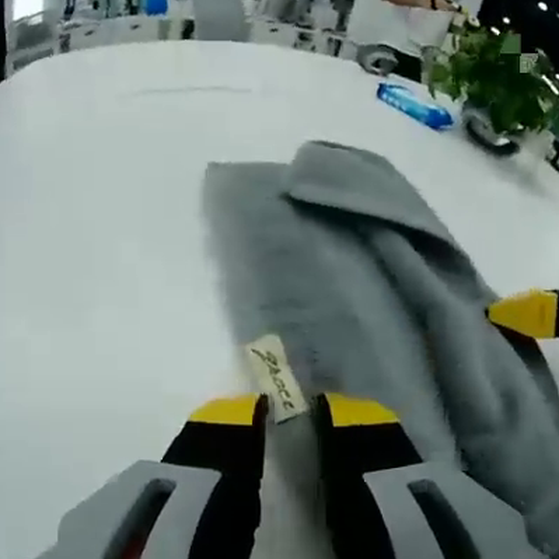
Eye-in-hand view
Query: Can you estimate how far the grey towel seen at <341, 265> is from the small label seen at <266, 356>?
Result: 6.5 cm
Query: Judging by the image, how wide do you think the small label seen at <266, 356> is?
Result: 1.5 cm
